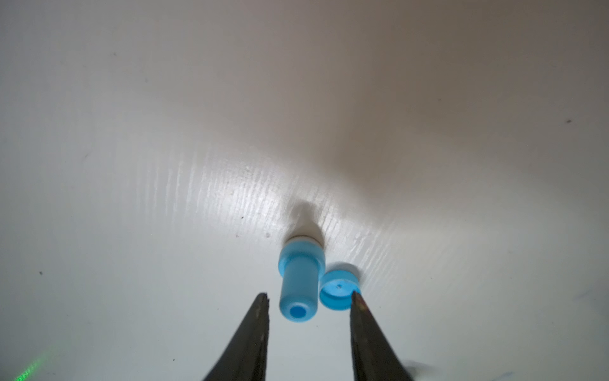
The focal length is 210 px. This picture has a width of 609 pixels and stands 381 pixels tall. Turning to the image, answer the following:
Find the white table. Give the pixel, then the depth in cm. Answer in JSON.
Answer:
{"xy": [132, 132], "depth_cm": 9.6}

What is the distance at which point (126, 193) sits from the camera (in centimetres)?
10.9

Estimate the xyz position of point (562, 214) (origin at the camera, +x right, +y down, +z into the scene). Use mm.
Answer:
(139, 14, 117)

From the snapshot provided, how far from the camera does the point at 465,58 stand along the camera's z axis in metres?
0.087

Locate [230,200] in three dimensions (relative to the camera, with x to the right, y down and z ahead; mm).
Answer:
(-41, 7, 111)

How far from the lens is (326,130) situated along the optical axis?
0.097 meters

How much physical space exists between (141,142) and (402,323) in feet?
0.622

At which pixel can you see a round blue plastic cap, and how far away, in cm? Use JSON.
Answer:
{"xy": [338, 294], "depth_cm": 13.3}

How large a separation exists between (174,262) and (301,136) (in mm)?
104

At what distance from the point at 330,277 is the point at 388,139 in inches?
3.17

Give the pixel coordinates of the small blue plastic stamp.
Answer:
(298, 287)

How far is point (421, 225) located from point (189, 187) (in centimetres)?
12.5

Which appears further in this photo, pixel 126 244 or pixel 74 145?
pixel 126 244

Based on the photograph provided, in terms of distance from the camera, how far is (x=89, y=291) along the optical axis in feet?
0.446

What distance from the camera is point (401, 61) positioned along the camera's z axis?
8.7 cm

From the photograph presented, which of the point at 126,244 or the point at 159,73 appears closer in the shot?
the point at 159,73

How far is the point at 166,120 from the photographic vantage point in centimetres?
9.4

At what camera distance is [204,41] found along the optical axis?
0.272 feet

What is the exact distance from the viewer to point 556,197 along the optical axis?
11.2 centimetres
